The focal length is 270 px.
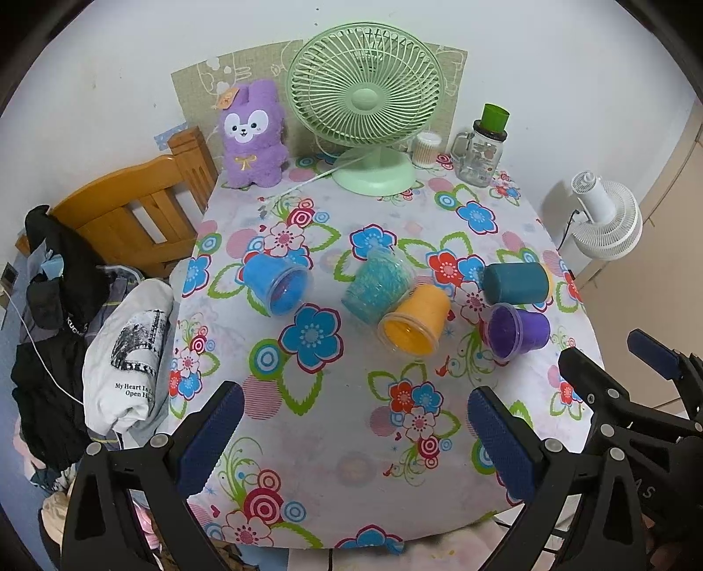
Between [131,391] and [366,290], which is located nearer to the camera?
[366,290]

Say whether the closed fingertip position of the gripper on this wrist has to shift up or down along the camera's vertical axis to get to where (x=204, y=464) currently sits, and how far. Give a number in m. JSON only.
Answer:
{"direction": "down", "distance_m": 0.019}

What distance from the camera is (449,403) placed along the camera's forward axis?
12.31 inches

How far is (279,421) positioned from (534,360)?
1.208ft

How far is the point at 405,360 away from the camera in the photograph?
1.117 feet

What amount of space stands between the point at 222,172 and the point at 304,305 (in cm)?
43.2

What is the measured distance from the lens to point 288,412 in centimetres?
30.9

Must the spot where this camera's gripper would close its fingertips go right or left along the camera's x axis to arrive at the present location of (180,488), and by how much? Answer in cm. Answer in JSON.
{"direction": "left", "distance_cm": 5.0}

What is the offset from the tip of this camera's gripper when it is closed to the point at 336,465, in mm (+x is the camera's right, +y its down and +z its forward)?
(-20, 153, 149)

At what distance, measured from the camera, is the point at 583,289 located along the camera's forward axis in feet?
3.629

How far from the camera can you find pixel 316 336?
1.166 ft

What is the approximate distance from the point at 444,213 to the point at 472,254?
10.1 cm

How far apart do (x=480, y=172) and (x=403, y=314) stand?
1.307 ft

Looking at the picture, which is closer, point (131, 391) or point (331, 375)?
point (331, 375)

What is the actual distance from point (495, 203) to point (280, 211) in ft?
1.444

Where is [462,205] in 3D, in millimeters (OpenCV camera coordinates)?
(215, -201, 479)

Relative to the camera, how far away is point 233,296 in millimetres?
383

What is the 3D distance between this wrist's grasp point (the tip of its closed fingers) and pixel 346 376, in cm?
20.8

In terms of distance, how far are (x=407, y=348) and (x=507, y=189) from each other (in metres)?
0.475

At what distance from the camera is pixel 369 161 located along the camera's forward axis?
0.481 m

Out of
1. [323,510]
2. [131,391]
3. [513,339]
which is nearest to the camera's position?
[323,510]

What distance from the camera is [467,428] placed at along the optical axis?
0.976 ft

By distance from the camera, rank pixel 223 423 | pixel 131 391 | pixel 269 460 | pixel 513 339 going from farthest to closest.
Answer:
pixel 131 391 > pixel 513 339 > pixel 269 460 > pixel 223 423

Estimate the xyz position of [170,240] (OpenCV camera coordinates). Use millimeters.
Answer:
(-552, -197, 660)

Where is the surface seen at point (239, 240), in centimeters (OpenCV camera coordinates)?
(-20.1, -11.5, 43.3)

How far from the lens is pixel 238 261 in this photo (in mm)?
414

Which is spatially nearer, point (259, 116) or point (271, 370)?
point (271, 370)
